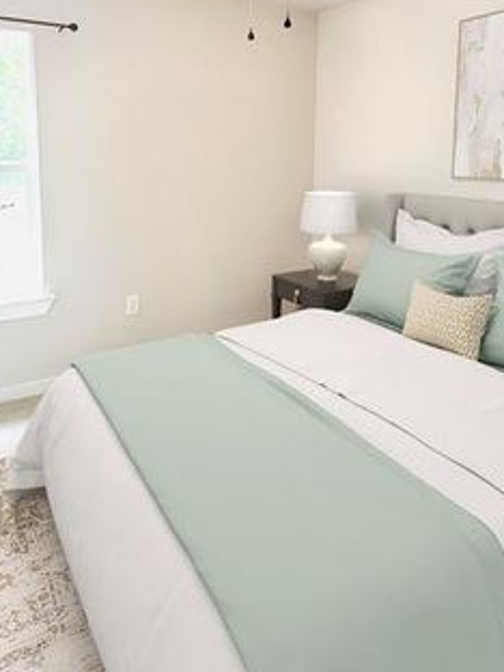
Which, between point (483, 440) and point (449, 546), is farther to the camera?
point (483, 440)

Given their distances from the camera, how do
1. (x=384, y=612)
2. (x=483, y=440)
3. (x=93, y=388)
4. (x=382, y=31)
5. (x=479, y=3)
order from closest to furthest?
(x=384, y=612) → (x=483, y=440) → (x=93, y=388) → (x=479, y=3) → (x=382, y=31)

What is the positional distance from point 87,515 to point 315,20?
139 inches

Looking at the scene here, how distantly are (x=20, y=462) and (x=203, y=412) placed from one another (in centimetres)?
97

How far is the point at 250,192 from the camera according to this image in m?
3.73

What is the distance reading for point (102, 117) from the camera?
3.01 m

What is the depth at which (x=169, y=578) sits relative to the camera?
134cm

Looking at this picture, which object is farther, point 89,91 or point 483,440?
point 89,91

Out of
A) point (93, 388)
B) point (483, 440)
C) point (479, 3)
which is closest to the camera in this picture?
point (483, 440)

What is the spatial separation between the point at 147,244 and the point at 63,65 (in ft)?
4.01

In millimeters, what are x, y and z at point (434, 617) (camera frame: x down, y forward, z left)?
(542, 1247, -370)

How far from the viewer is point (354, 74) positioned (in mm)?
3398

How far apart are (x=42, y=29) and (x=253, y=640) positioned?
118 inches

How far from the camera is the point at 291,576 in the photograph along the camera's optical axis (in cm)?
125

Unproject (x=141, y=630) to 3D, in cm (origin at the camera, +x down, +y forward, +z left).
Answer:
(61, 134, 24)

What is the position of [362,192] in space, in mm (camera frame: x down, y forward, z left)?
(-1024, 3572, -776)

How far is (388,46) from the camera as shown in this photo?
3.10 metres

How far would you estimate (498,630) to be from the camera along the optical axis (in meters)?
1.34

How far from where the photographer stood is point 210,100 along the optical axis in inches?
131

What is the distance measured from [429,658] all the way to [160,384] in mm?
1163

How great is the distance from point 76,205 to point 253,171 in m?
1.28

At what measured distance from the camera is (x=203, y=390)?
1997mm

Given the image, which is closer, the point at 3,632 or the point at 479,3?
the point at 3,632
